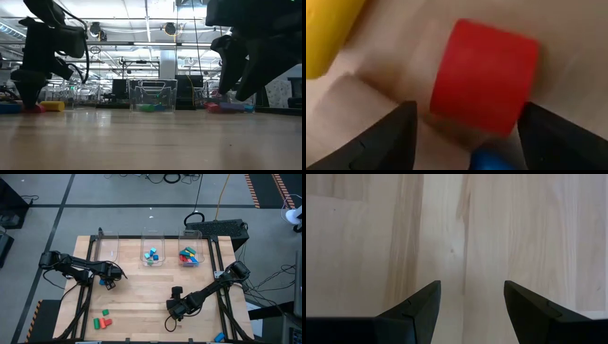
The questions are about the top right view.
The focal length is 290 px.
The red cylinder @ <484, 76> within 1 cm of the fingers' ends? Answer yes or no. No.
